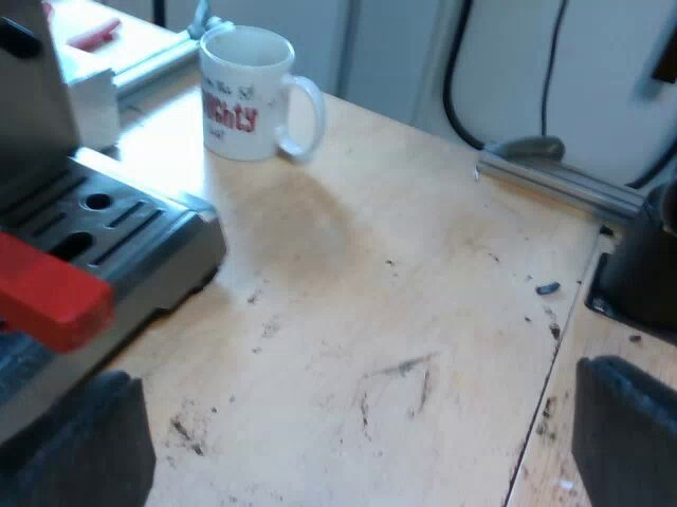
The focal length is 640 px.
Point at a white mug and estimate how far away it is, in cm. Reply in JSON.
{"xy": [236, 87], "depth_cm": 54.8}
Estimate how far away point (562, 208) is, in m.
0.625
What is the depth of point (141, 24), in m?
0.780
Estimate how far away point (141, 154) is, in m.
0.584
